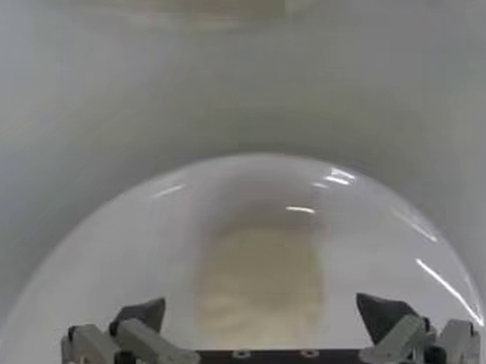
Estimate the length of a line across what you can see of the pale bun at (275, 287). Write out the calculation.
True size ~ 7.8 cm
Edge pixels: (199, 287), (322, 287)
Size in pixels = 322 - 199 = 123 px
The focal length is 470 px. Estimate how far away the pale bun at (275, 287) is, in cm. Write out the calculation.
Depth = focal length * true size / size in pixels = 470 * 7.8 / 123 = 29.8 cm
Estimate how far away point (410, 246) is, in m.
0.297
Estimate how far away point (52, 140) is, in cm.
27.6
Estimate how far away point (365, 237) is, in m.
0.296
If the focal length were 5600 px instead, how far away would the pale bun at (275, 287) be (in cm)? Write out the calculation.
Depth = focal length * true size / size in pixels = 5600 * 7.8 / 123 = 355.1 cm
